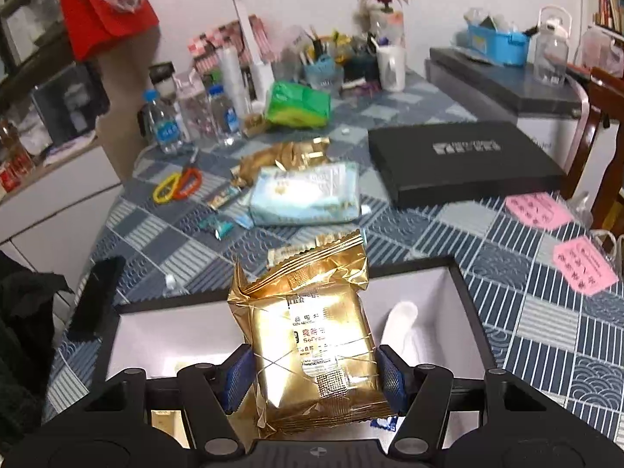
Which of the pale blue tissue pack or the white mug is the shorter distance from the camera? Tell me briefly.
Should be the pale blue tissue pack.
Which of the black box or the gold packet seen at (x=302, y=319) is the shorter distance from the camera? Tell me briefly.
Should be the gold packet.
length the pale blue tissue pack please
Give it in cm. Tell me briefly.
I'd say 15.3 cm.
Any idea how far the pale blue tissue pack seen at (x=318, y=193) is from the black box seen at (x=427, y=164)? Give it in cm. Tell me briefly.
It's about 17.8 cm.
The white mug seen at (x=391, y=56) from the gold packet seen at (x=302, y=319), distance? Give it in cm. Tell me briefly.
82.5 cm or so.
